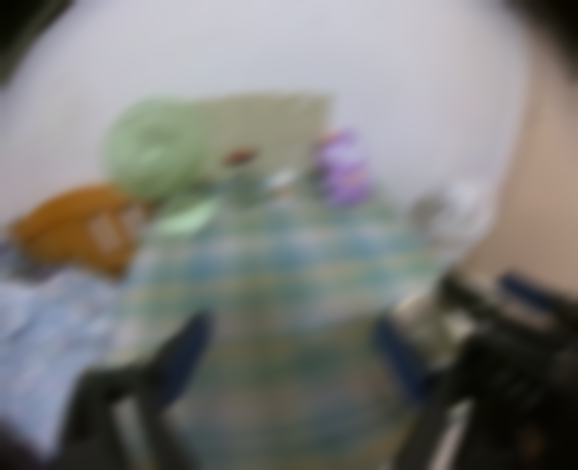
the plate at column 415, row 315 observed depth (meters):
0.300
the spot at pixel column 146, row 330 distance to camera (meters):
0.311
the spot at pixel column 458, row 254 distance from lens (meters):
1.211
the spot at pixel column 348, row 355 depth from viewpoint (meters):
0.305
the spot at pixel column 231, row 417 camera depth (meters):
0.233
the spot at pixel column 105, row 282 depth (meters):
0.625
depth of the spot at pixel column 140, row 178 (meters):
0.337
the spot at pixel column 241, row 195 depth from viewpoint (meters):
0.535
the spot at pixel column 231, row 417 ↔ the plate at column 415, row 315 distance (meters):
0.310
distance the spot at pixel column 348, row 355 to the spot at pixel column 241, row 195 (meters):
0.431
